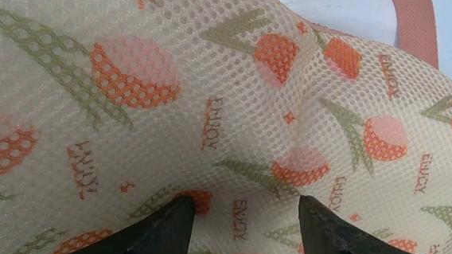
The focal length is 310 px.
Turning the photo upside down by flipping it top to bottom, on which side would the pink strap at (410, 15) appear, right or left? right
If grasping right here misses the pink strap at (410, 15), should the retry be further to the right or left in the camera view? right
